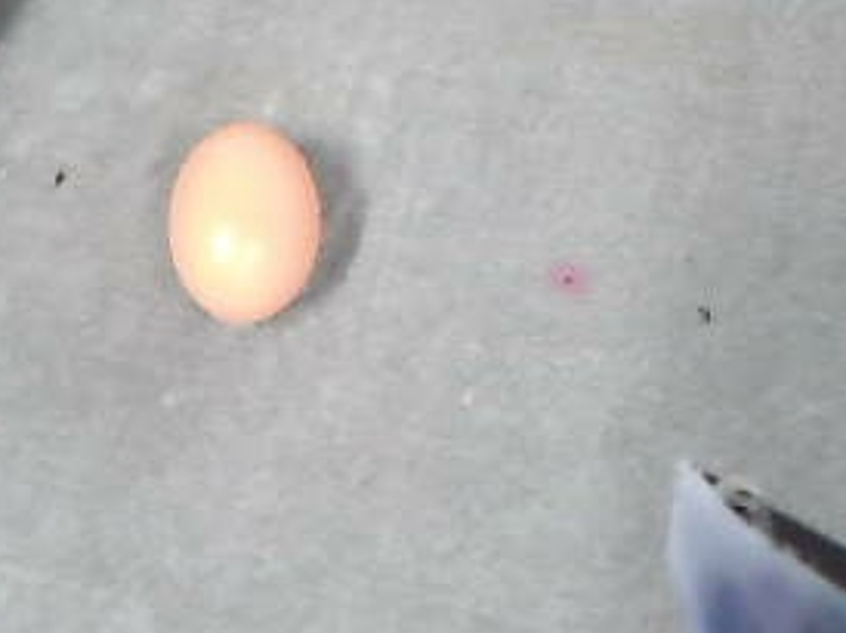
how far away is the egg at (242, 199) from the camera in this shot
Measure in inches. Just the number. 14.8
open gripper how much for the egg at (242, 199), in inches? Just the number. 1.6
